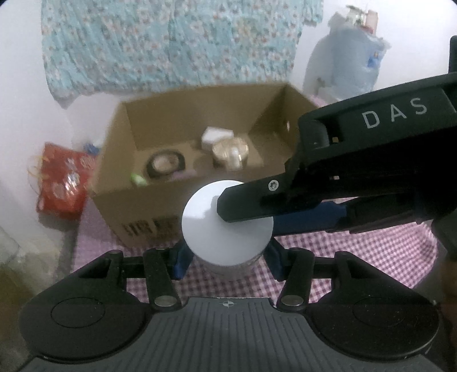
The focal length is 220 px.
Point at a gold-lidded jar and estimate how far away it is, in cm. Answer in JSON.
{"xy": [230, 152], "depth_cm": 30.9}
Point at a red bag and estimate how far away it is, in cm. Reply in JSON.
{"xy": [67, 169], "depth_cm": 60.5}
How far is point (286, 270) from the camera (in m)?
0.095
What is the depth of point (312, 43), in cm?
87.5
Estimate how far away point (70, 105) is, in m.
0.804
